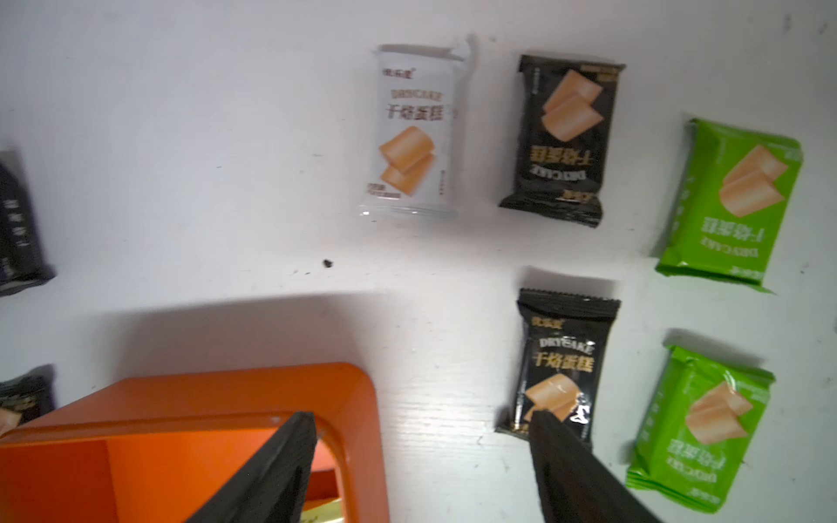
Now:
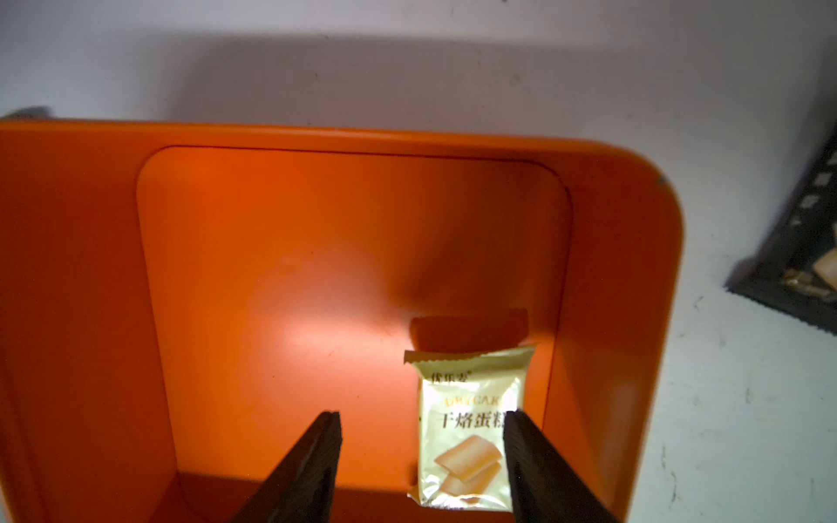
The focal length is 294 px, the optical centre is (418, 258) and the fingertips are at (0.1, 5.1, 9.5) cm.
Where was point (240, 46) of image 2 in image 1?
[159, 317]
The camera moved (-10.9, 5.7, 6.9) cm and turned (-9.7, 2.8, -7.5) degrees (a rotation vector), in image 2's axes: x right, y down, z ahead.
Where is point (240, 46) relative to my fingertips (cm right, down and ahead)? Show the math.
Same point in image 1: (159, 317)
Lens distortion: small, but non-square pixels can throw off triangulation
Depth ≈ 11.1 cm
Right of the camera ≈ -6.8 cm
Down from the camera ≈ -7.5 cm
From the fingertips = (right, down, depth) − fingertips = (-6.8, -7.5, 11.1) − (0.1, 5.1, 9.5) = (-6.9, -12.6, 1.6) cm
Between the fingers? no
